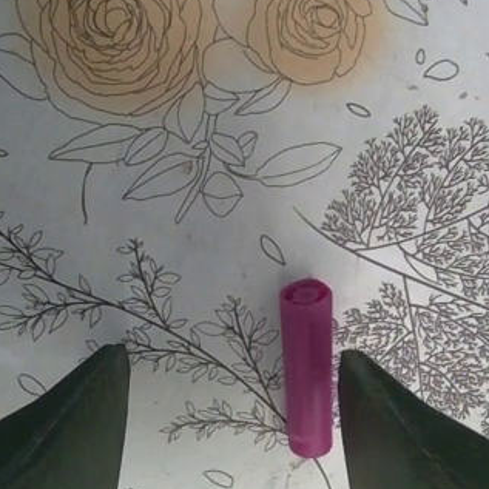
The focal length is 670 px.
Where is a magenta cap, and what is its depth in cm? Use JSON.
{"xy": [304, 296], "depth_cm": 15.4}
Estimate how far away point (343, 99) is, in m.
0.15
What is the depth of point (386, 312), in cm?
16.5
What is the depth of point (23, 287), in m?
0.14
